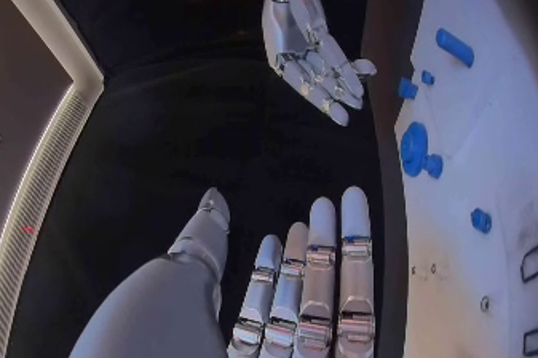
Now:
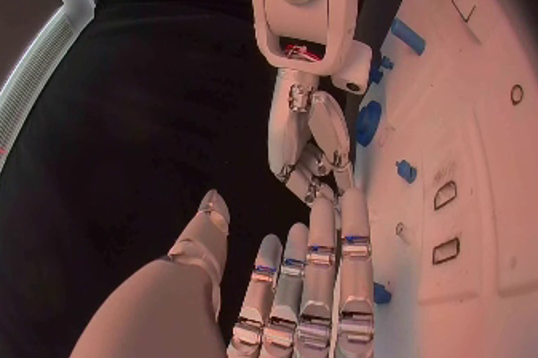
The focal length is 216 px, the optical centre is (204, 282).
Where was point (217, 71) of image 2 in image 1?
[233, 117]
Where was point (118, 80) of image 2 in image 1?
[136, 146]
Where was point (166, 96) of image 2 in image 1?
[186, 154]
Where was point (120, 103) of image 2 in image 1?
[141, 169]
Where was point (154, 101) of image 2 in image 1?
[174, 162]
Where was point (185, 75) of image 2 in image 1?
[202, 129]
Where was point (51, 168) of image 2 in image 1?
[80, 243]
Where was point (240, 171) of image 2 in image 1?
[273, 221]
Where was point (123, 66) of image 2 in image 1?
[139, 130]
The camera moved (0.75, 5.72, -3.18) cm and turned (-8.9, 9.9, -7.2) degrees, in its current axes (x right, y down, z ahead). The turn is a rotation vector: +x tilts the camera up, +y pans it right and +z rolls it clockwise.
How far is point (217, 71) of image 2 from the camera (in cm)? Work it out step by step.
In image 1: (233, 117)
Lens distortion: too large to triangulate
Estimated depth ≈ 66.6 cm
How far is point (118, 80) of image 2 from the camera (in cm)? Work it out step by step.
In image 1: (136, 146)
Lens distortion: too large to triangulate
Estimated depth ≈ 73.6 cm
